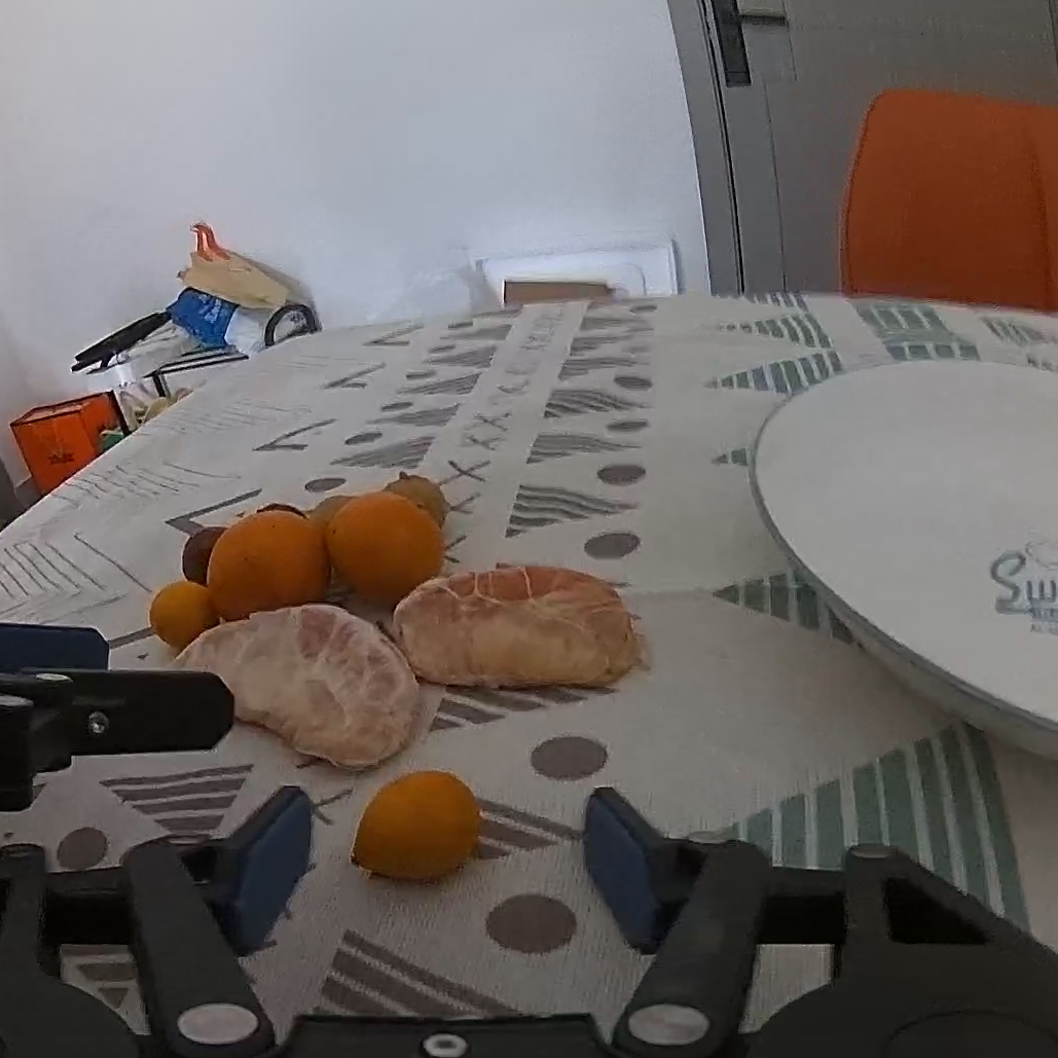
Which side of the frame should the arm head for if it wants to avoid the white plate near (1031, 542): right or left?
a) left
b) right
a)
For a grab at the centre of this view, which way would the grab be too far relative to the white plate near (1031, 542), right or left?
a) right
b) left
b)
